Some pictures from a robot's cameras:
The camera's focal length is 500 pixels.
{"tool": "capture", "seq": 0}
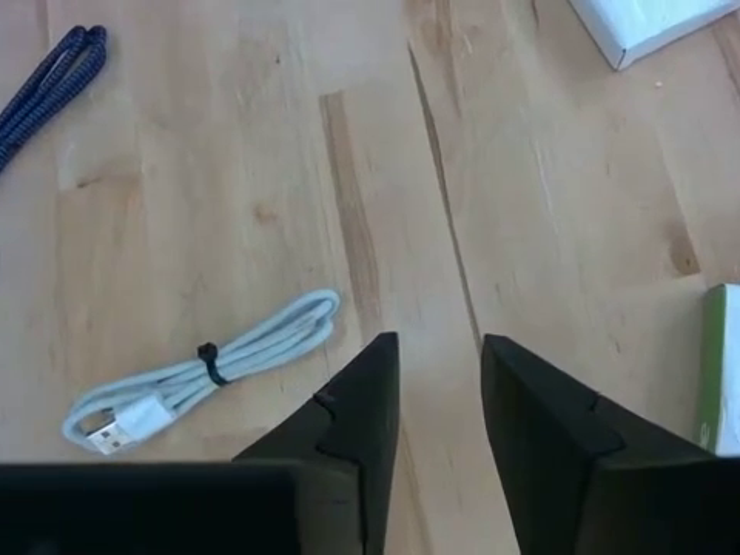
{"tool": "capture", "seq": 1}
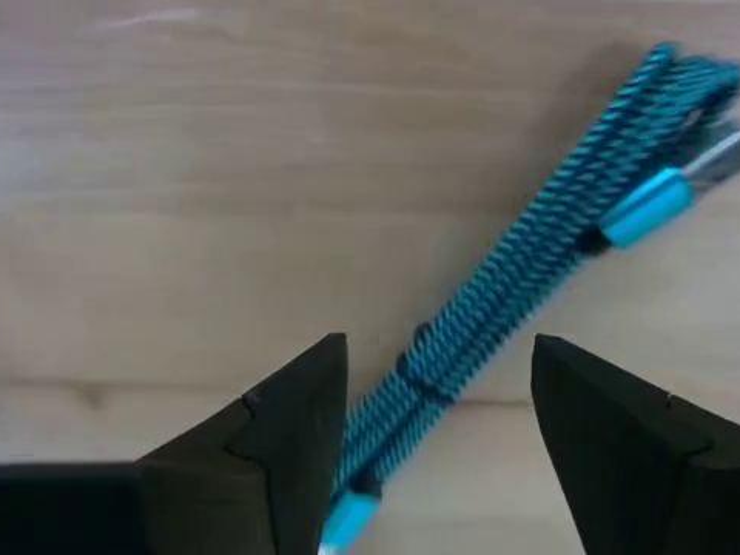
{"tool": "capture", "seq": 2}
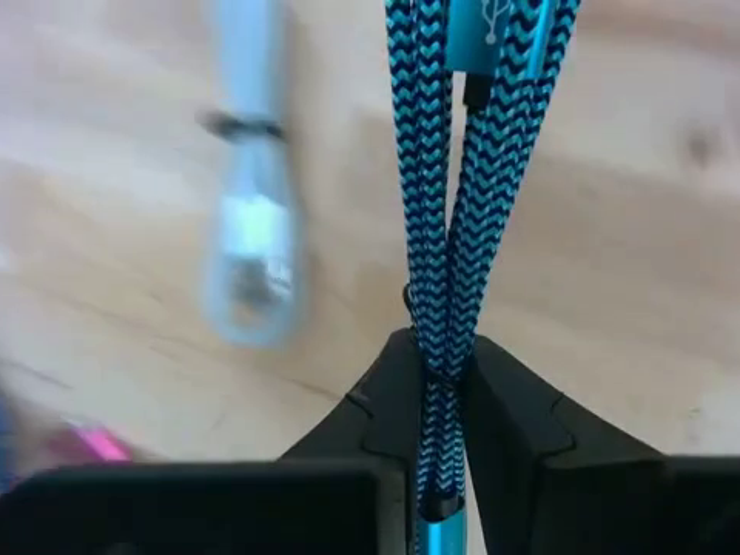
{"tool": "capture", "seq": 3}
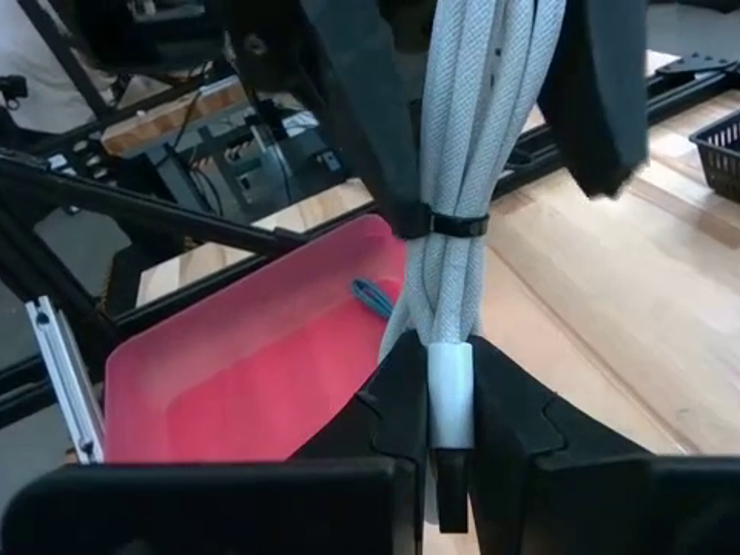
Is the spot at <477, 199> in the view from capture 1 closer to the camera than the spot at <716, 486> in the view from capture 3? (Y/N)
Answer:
N
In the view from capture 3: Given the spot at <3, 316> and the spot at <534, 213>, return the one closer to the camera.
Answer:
the spot at <534, 213>
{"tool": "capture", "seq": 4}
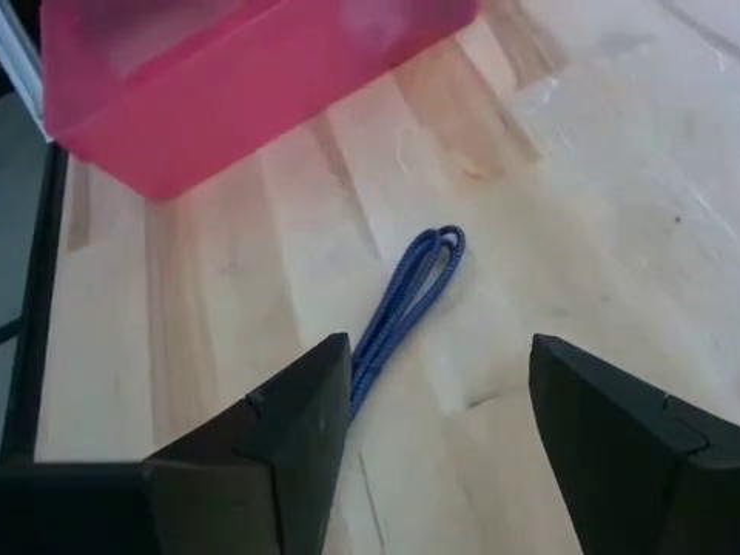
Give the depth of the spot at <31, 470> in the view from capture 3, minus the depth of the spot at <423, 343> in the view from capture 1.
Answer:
163.6 cm
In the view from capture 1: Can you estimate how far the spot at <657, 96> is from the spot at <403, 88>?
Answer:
around 4.9 cm
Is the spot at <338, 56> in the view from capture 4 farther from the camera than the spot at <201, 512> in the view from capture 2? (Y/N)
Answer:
Y
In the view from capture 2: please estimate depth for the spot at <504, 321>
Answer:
around 14.4 cm
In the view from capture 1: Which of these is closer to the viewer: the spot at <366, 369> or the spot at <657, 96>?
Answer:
the spot at <657, 96>
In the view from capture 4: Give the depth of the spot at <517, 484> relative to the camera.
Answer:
around 16.6 cm
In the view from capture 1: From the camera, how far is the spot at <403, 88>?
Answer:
around 10.2 cm
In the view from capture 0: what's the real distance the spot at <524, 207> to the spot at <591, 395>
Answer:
around 13.2 cm
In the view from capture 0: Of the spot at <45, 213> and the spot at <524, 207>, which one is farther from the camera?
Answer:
the spot at <45, 213>
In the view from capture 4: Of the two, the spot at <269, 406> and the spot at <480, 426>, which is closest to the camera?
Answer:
the spot at <269, 406>
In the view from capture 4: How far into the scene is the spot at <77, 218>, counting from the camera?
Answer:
around 33.2 cm
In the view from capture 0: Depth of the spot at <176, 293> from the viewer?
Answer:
around 22.1 cm
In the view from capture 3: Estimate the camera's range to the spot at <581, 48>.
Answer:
around 8.1 cm
